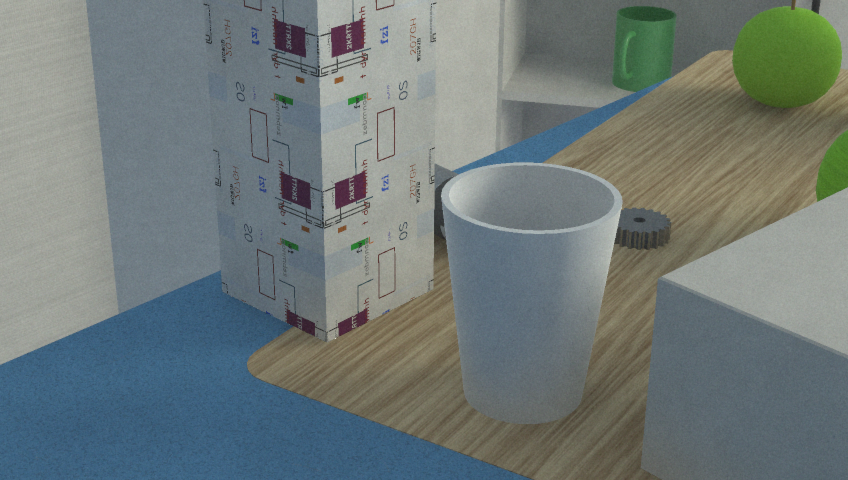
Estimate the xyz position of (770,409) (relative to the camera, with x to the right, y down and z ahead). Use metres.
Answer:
(0.115, 0.056, 0.437)

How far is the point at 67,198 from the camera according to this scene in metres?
1.84

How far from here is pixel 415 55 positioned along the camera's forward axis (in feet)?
1.85

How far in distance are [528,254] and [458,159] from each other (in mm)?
1546

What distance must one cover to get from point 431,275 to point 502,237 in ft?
0.47

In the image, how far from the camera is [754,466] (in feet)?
1.47

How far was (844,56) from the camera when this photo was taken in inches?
74.41

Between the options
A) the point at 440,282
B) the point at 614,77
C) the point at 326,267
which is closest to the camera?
the point at 326,267

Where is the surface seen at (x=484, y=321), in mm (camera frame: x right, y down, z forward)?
(23, 31, 500)

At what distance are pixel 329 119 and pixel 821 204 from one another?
0.20 m

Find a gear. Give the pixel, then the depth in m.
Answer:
(642, 229), 0.663 m

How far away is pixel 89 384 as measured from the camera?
54.4 centimetres

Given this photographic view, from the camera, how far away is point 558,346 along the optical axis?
50.1 cm

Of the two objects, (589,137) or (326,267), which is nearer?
(326,267)

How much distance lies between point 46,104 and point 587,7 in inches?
35.43

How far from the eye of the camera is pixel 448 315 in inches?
23.60

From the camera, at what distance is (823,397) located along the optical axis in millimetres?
419

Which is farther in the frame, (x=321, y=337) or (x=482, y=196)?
(x=321, y=337)
